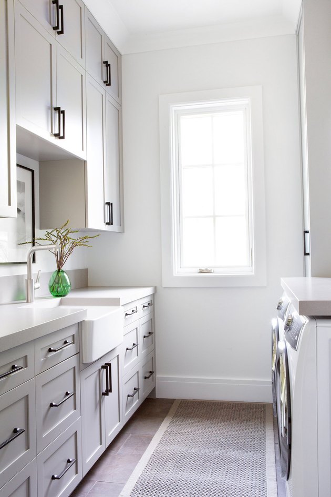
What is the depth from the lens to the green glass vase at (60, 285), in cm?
247.9
